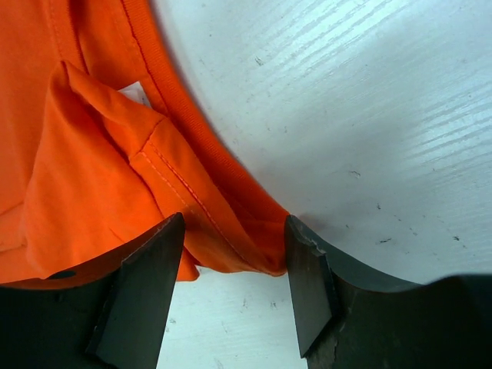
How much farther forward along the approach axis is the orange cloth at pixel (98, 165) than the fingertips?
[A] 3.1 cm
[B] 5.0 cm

A

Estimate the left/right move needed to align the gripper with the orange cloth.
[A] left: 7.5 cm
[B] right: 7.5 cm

A

